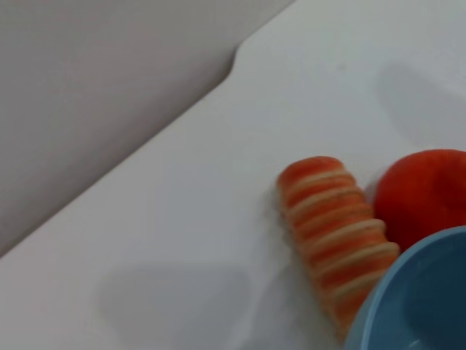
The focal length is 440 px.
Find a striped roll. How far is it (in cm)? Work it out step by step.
Pixel: (344, 248)
Edge pixels: (302, 259), (373, 216)
Size in the image = √((373 - 302)² + (259 - 216)²) = 83 px
Real size ≈ 5.8 cm
Depth = focal length · real size / size in the image = 440 · 5.8 / 83 = 30.7 cm
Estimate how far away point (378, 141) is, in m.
0.386
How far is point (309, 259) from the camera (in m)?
0.303
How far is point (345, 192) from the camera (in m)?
0.313
